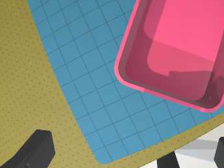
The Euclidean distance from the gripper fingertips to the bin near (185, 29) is 9.4 in.
